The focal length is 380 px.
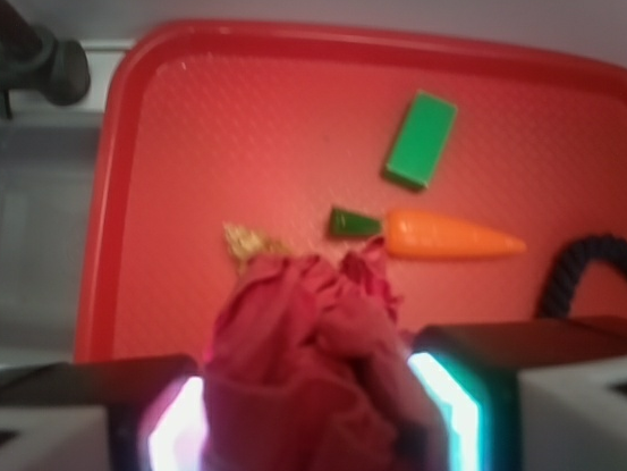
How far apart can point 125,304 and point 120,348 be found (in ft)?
0.09

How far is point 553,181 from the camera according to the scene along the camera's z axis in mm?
251

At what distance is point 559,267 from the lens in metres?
0.23

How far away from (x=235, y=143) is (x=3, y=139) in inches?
6.46

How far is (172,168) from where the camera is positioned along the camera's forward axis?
0.789 feet

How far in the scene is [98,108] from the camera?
24.9 centimetres

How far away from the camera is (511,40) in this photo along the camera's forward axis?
0.25m

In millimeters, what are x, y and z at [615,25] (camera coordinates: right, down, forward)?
(197, -138, 224)

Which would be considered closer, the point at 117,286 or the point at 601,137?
the point at 117,286

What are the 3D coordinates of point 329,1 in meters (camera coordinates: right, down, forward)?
(0.010, -0.144, 0.229)

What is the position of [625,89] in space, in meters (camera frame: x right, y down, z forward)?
(0.233, -0.110, 0.261)

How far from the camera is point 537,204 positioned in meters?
0.25

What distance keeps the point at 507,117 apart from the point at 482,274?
0.11 m

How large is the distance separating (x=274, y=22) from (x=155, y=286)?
18.7cm

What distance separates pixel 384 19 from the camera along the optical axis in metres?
0.24

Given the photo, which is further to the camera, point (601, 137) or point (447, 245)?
point (601, 137)

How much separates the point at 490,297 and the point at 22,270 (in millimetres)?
306

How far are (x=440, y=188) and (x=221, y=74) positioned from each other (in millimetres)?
165

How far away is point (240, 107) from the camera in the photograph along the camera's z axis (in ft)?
0.82

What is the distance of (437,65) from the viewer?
0.842 feet
